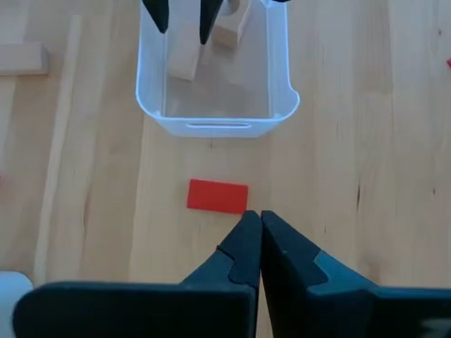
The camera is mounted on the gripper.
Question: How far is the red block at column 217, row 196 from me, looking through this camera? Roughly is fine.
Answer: The depth is 31 centimetres.

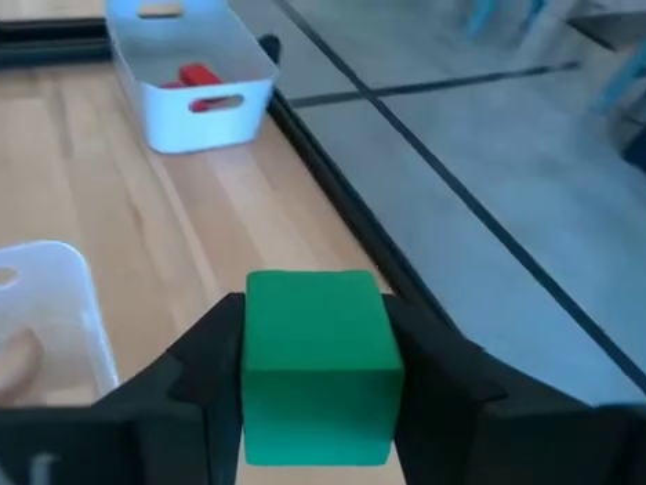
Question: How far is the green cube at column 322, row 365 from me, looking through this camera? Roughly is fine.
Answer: The depth is 8 centimetres.

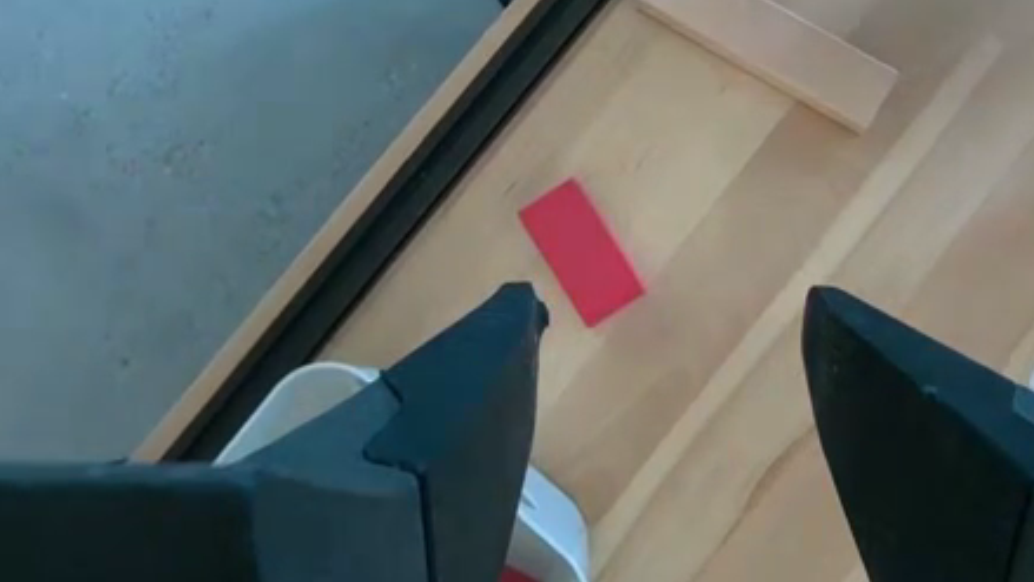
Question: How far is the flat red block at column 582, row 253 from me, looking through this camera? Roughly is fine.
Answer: The depth is 34 centimetres.

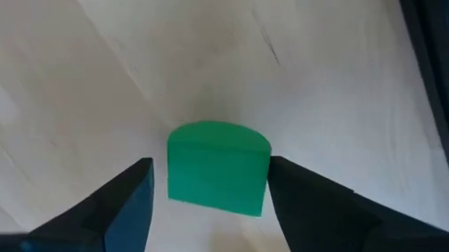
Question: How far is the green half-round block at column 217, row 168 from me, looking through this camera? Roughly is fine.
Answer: The depth is 11 centimetres.

